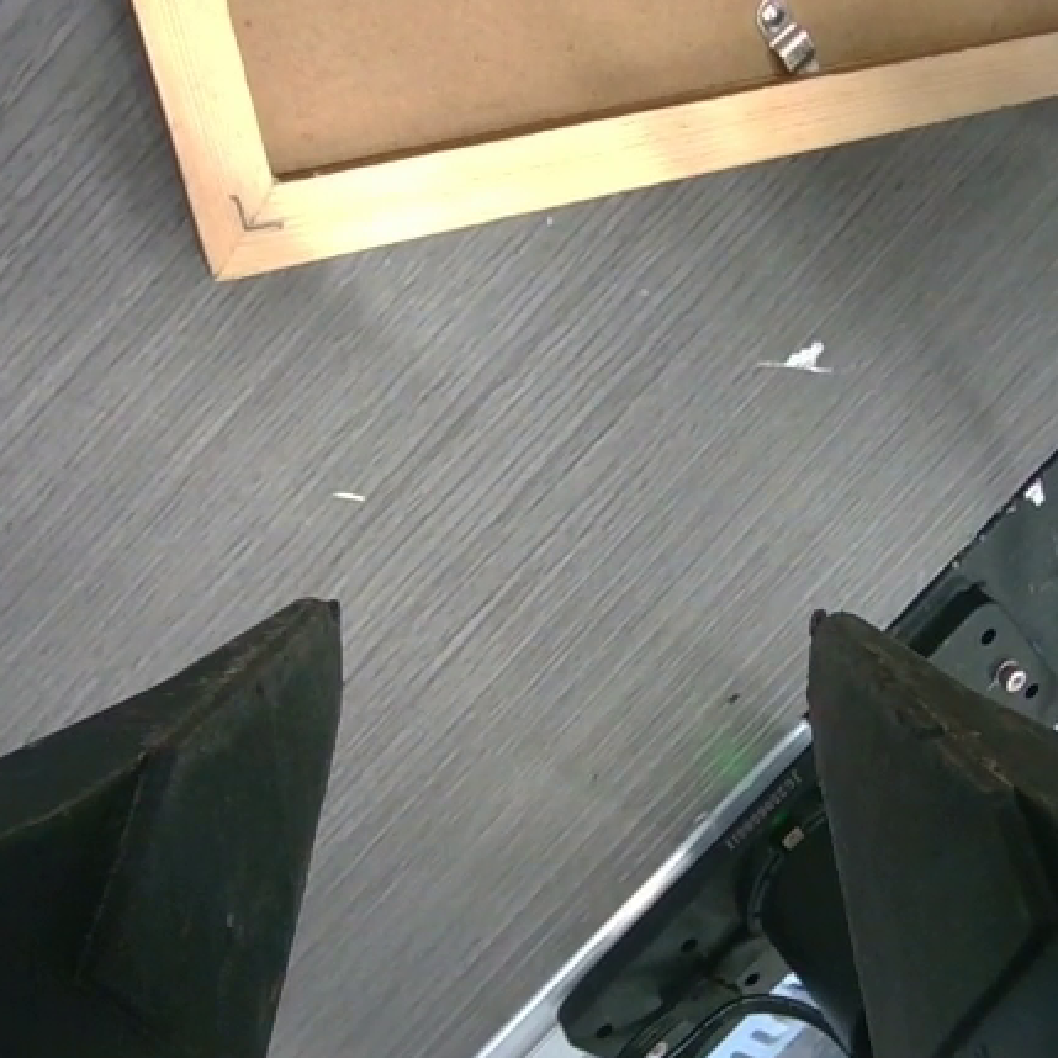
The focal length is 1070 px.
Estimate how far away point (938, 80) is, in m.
0.235
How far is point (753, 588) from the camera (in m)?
0.307
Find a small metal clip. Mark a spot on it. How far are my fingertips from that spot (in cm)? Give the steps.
Where the fingertips would meet: pixel (570, 623), depth ≈ 14.9 cm
Small metal clip: pixel (783, 30), depth ≈ 22.5 cm
Forward = object depth − fingertip depth = 22.5 − 14.9 = 7.6 cm
Right of the fingertips ≈ 4.4 cm
Down from the fingertips ≈ -11.6 cm
Distance = √(forward² + right² + down²) = √(7.6² + 4.4² + (-11.6)²) = 14.5 cm
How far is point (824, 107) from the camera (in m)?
0.226
